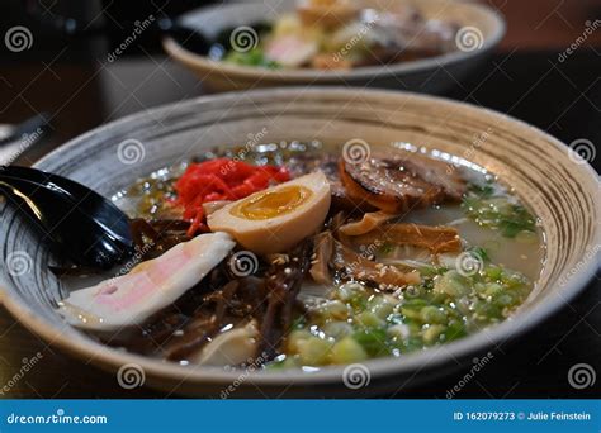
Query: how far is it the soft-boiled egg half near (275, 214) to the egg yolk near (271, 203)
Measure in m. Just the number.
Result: 0.012
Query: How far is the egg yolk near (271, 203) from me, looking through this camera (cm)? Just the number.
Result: 46.4
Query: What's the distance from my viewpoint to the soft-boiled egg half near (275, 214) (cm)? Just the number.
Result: 45.3
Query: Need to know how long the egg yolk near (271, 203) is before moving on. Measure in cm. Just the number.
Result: 3.7
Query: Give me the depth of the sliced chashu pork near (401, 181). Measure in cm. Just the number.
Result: 50.2
